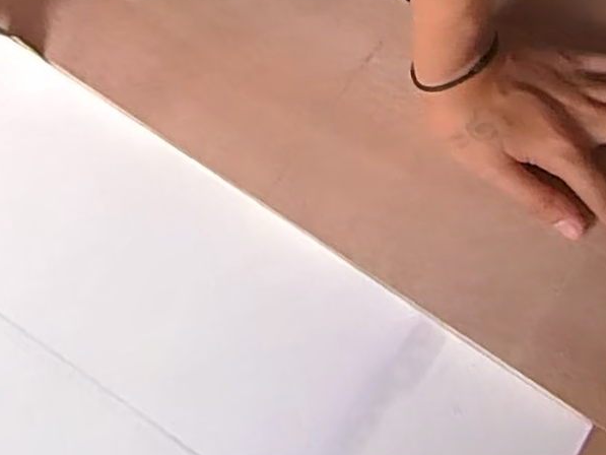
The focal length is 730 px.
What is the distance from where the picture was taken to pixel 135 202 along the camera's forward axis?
44.5cm

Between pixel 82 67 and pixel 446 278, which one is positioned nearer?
pixel 446 278

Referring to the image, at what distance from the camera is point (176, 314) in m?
0.432

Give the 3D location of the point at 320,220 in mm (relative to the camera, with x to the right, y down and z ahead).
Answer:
(10, -4, 403)

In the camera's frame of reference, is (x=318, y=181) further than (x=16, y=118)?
No

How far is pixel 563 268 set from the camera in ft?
1.251

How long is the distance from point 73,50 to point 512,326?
29.4 cm

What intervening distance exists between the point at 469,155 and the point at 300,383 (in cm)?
15.5

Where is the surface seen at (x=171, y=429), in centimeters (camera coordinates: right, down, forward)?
(-6.8, 10.7, 41.6)

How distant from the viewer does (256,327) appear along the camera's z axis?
16.74 inches

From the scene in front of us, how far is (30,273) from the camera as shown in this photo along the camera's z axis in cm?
43.7

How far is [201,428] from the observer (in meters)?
0.414

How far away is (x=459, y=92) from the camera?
374 millimetres

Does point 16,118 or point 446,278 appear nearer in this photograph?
point 446,278

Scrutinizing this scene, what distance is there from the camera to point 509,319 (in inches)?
14.81

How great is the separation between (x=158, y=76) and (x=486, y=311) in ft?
0.749

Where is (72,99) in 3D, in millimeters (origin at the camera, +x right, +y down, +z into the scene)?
(-132, -76, 451)

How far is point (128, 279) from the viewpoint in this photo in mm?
437

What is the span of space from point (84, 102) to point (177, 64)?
0.060 metres

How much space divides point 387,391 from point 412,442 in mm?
30

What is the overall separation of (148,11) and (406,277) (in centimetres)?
21.8
